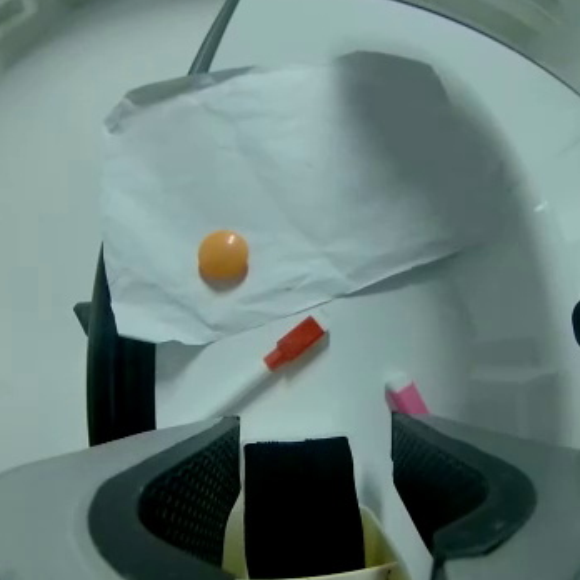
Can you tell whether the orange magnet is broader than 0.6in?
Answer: Yes
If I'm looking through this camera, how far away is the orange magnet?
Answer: About 5.4in
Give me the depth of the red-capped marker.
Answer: About 5.1in
